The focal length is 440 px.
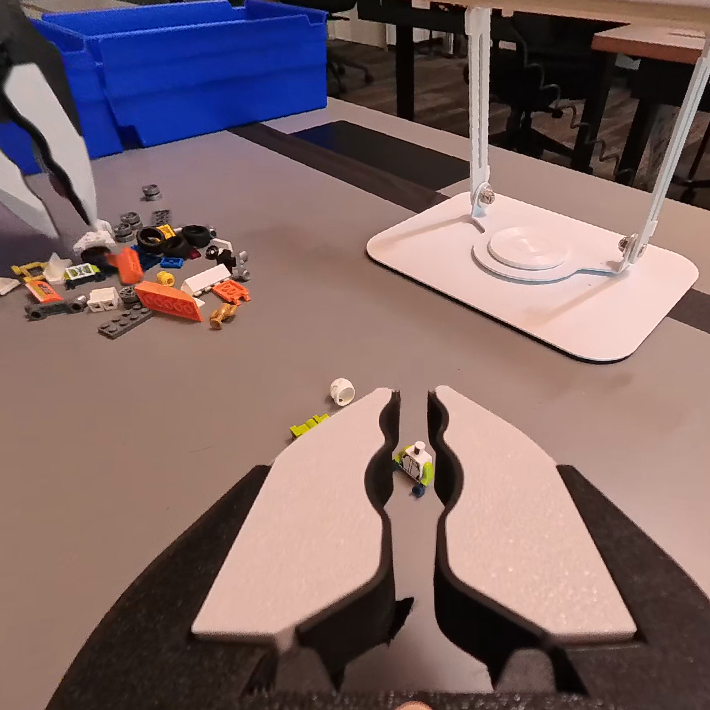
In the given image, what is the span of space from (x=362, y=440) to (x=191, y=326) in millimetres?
247

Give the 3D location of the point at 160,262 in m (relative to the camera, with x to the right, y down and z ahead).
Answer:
(-0.150, -0.067, 0.392)

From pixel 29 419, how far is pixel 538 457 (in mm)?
277

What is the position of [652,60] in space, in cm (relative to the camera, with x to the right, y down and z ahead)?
(86.9, -83.5, 132.0)

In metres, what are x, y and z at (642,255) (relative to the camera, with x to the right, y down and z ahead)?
(0.211, -0.070, 0.312)

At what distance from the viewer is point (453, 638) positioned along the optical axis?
68 mm

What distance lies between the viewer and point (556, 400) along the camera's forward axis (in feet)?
0.778

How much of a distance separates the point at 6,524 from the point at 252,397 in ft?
0.397

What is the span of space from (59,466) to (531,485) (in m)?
0.239

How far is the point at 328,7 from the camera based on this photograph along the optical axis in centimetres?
368.8

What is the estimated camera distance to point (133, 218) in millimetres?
437

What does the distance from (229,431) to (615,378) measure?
0.731 feet

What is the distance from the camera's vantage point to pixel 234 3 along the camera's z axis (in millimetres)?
3812

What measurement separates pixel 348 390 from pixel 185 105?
51.3 cm

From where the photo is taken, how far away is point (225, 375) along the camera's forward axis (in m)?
0.279

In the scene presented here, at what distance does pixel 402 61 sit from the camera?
2382 millimetres

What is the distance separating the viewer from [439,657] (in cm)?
14.5

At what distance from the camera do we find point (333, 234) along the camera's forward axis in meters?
0.412
